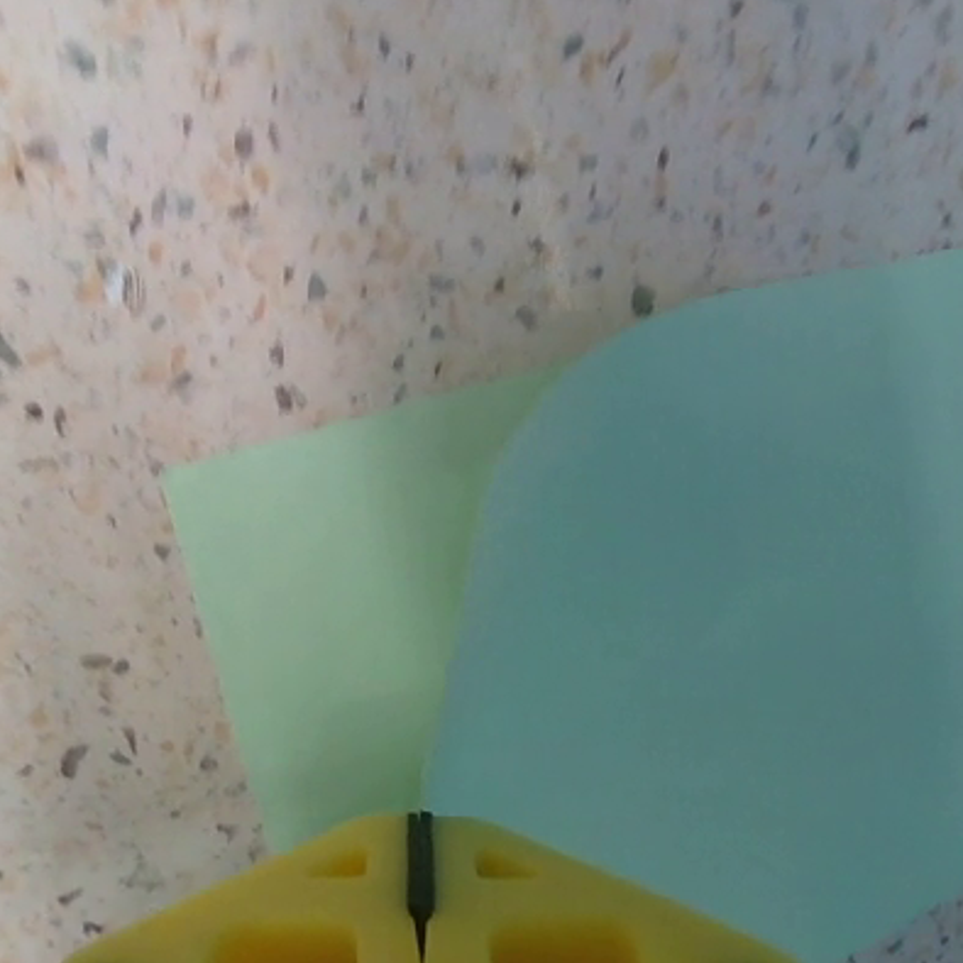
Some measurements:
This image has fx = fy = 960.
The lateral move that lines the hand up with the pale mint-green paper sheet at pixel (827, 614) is 5.9 centimetres to the right.
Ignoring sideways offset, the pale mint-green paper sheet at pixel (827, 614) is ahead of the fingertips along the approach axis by 5.0 centimetres.
